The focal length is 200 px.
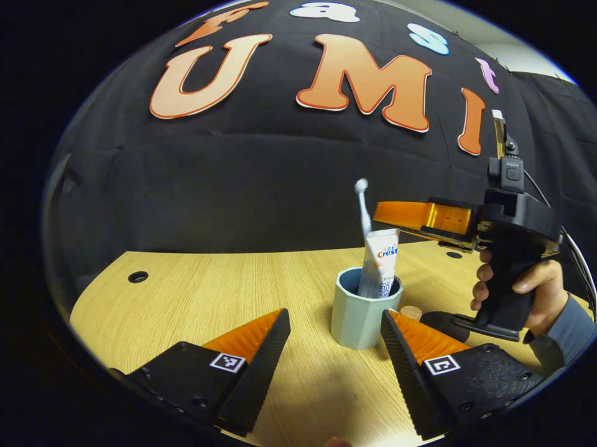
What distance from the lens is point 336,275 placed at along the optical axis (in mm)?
416

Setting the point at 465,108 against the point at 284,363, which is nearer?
the point at 284,363

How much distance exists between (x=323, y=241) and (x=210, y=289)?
12.55 inches

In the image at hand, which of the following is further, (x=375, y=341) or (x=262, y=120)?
(x=262, y=120)

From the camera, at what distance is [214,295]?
326mm

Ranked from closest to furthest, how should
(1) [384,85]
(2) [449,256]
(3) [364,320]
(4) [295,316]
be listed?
(3) [364,320] < (4) [295,316] < (1) [384,85] < (2) [449,256]

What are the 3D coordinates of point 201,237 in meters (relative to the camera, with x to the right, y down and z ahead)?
(-0.257, 0.039, 0.477)

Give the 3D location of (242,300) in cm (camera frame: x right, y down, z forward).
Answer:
(-10.5, 15.2, 32.3)

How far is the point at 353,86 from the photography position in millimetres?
358

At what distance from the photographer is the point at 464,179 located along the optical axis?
0.506m

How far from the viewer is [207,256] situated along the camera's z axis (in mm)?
482

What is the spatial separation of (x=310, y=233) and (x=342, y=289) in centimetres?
31.5

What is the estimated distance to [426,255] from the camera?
49.1 centimetres

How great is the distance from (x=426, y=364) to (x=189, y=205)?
520mm

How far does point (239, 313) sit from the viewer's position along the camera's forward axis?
287 millimetres

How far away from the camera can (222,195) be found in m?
0.442

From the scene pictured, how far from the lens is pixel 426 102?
38.2 centimetres

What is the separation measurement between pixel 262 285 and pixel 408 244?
47.6cm

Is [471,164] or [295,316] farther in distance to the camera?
[471,164]

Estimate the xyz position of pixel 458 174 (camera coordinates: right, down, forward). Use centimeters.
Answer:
(52.9, -19.9, 49.6)

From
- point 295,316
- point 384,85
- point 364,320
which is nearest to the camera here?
point 364,320

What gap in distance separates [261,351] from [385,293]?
0.154 meters

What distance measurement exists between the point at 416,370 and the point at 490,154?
92.3cm
